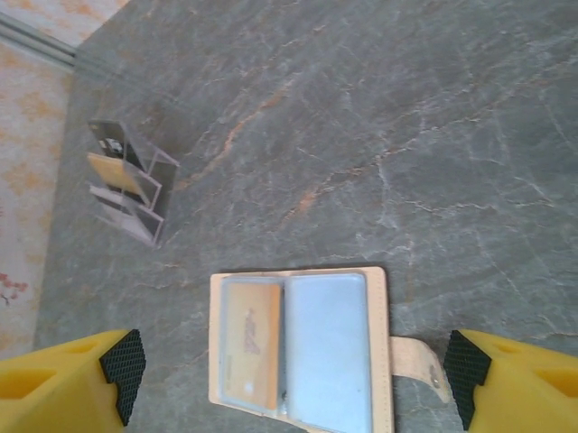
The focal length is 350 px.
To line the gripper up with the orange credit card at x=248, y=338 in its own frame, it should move 33mm to the left and 129mm down.
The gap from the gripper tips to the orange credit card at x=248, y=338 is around 185mm.
